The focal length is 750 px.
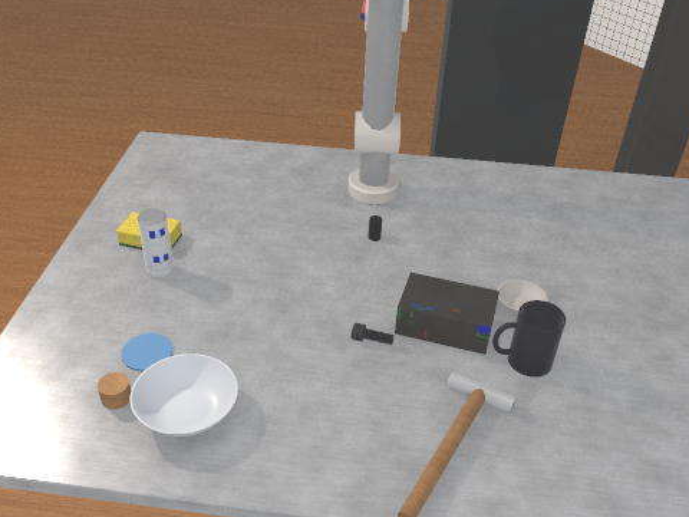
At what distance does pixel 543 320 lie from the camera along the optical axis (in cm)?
128.5

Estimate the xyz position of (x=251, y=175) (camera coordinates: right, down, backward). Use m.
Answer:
(-0.216, -0.192, -1.745)

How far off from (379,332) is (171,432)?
1.326ft

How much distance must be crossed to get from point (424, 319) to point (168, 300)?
0.477m

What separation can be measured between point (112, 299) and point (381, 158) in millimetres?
632

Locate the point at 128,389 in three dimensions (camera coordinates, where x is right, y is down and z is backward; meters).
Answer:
(-0.345, 0.210, -1.185)

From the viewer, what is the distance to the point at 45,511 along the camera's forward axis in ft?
6.762

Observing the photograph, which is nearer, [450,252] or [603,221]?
[450,252]

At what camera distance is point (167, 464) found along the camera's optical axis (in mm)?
1106

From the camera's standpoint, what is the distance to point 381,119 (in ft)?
5.104

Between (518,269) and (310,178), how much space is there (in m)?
0.533

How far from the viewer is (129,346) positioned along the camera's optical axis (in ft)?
4.233

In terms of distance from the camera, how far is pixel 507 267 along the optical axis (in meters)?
1.503

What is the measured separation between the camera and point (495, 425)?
46.64 inches

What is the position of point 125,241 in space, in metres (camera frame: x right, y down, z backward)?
(-0.443, -0.033, -1.510)

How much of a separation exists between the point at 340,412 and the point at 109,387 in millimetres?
370

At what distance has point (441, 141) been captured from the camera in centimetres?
243.1

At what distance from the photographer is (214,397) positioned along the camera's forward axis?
120.4cm

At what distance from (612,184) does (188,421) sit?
113.9cm
